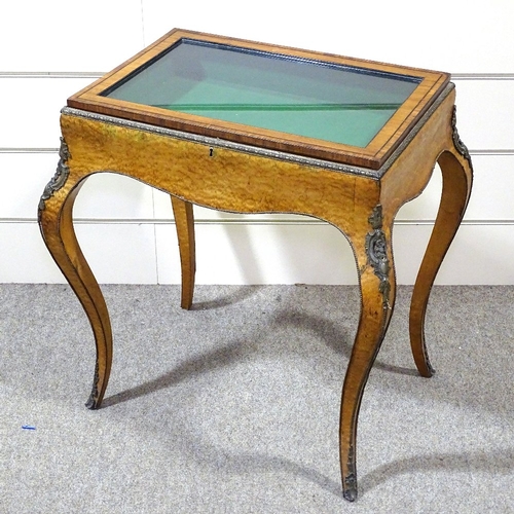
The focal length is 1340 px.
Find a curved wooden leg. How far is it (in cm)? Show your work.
Position in the image: (366, 341)
Edges: (345, 498), (380, 222)
Size in pixels = √((380 - 345)² + (498 - 222)²) = 278 px
Real size ≈ 45.3 cm
Depth = focal length · real size / size in pixels = 1340 · 45.3 / 278 = 218.4 cm
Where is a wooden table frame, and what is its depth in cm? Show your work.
Position in the image: (260, 194)
Edges: (47, 188), (448, 241)
Size in pixels = √((448 - 47)² + (241 - 188)²) = 404 px
Real size ≈ 66.9 cm
Depth = focal length · real size / size in pixels = 1340 · 66.9 / 404 = 221.9 cm
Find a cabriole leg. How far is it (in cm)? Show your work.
Position in the image: (75, 266)
Edges: (63, 141), (100, 404)
Size in pixels = √((100 - 63)² + (404 - 141)²) = 266 px
Real size ≈ 47.5 cm
Depth = focal length · real size / size in pixels = 1340 · 47.5 / 266 = 239.3 cm
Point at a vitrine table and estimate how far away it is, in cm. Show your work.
Position in the image: (269, 166)
Edges: (64, 129), (467, 203)
Size in pixels = √((467 - 64)² + (203 - 129)²) = 410 px
Real size ≈ 68.7 cm
Depth = focal length · real size / size in pixels = 1340 · 68.7 / 410 = 224.5 cm
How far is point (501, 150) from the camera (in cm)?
284.4
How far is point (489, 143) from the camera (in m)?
2.833
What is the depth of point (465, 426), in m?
2.595
